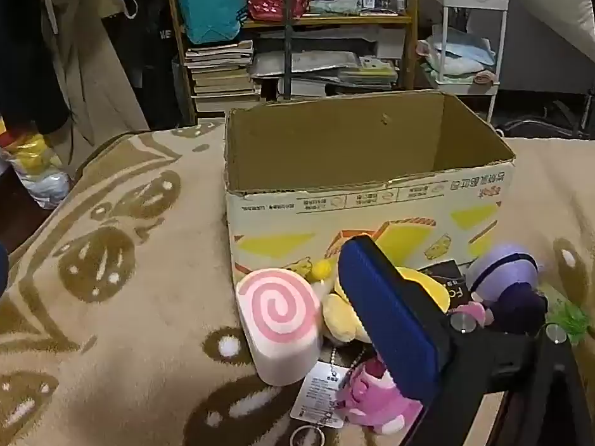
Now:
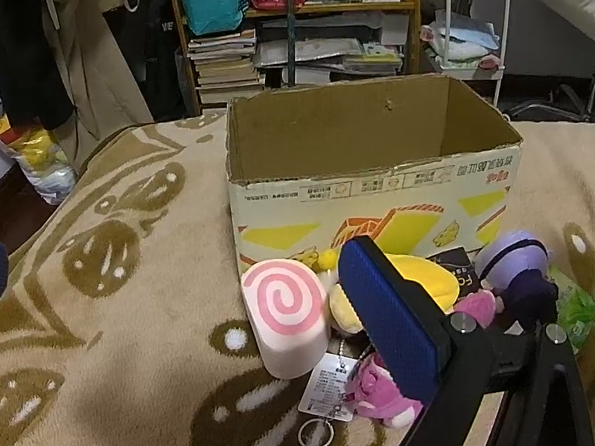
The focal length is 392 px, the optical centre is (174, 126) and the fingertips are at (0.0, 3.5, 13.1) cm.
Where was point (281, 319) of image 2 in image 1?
[275, 328]
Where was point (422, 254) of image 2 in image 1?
[414, 267]
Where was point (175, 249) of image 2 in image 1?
[171, 256]
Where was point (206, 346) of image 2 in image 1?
[200, 352]
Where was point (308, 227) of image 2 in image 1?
[303, 238]
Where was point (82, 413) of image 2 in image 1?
[76, 415]
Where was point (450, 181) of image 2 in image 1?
[443, 195]
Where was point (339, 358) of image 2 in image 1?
[330, 367]
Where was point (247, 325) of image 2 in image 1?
[241, 333]
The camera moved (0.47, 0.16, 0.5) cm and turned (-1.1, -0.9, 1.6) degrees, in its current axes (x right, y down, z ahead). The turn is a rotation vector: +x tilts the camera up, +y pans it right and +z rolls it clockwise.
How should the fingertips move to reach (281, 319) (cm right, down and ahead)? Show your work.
Match in image 1: (275, 328)
Lens distortion: too large to triangulate
Estimated depth ≈ 21.8 cm
Right of the camera ≈ 6.8 cm
Down from the camera ≈ 12.2 cm
Offset = (right, down, depth) - fingertips = (6.8, 12.2, 21.8) - (0.0, 3.5, 13.1) = (6.8, 8.7, 8.7) cm
Between the fingers? no
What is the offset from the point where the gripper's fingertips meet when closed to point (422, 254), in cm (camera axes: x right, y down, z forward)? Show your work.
Match in image 1: (414, 267)
Lens distortion: too large to triangulate
Estimated depth ≈ 26.6 cm
Right of the camera ≈ 20.8 cm
Down from the camera ≈ 10.8 cm
Offset = (right, down, depth) - fingertips = (20.8, 10.8, 26.6) - (0.0, 3.5, 13.1) = (20.8, 7.3, 13.5) cm
Between the fingers? no
